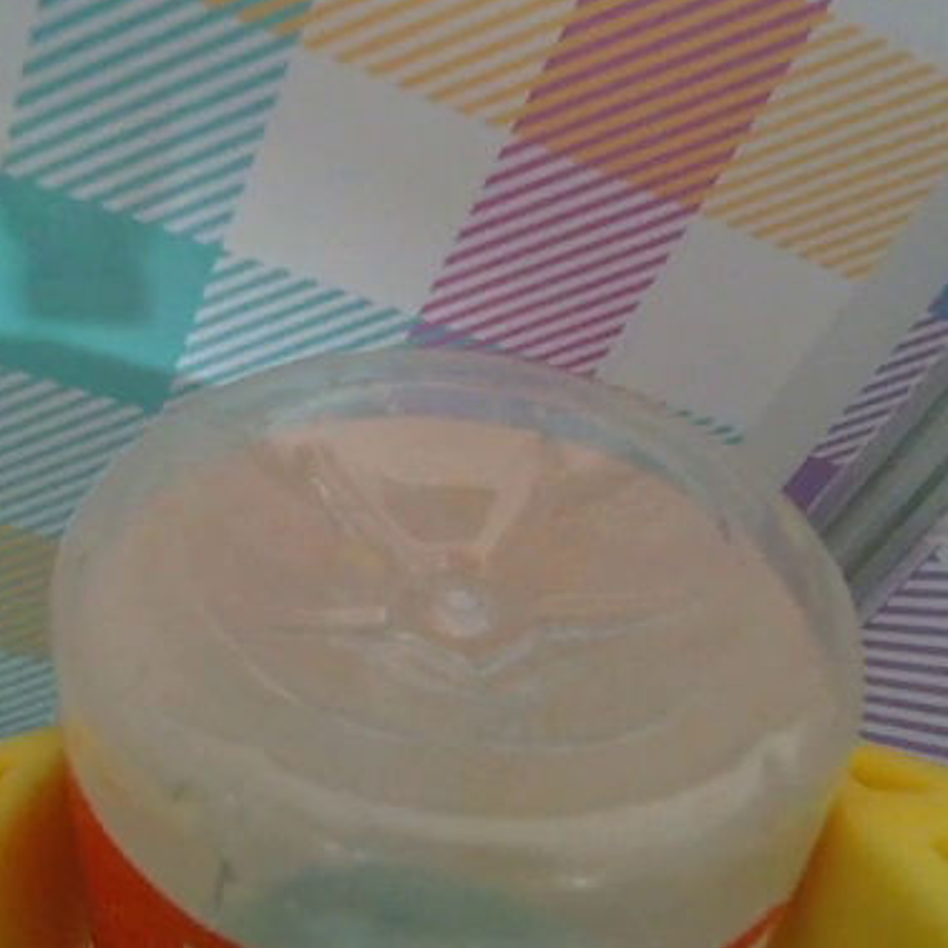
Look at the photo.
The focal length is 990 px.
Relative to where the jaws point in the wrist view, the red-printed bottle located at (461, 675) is 1 inch up.
